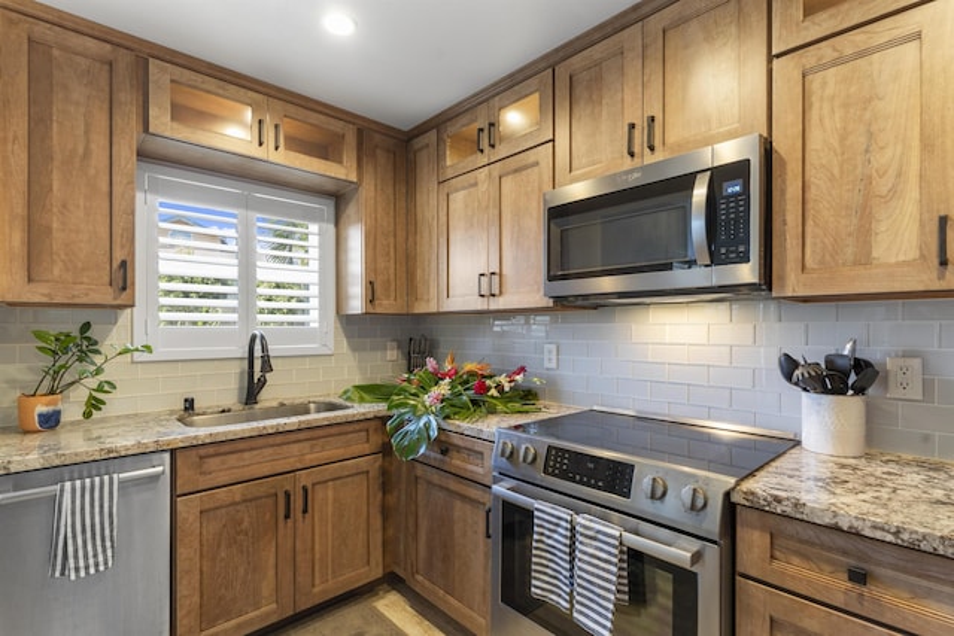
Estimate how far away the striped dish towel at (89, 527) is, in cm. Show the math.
Edges: (88, 477), (81, 578)
True span ≈ 32.0 cm
Apparent span = √((88 - 81)² + (578 - 477)²) = 101 px
Focal length ≈ 490 px
Distance = focal length · true span / apparent span = 490 · 32.0 / 101 = 155.2 cm
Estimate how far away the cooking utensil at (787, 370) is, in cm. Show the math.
Edges: (788, 353), (788, 383)
True span ≈ 9.6 cm
Apparent span = 383 - 353 = 30 px
Distance = focal length · true span / apparent span = 490 · 9.6 / 30 = 156.8 cm
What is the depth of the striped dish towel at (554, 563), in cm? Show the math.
Edges: (554, 504), (550, 604)
True span ≈ 31.4 cm
Apparent span = √((554 - 550)² + (604 - 504)²) = 100 px
Distance = focal length · true span / apparent span = 490 · 31.4 / 100 = 153.9 cm
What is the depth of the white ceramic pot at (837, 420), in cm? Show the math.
Edges: (801, 424), (866, 424)
True span ≈ 19.3 cm
Apparent span = 866 - 801 = 65 px
Distance = focal length · true span / apparent span = 490 · 19.3 / 65 = 145.5 cm
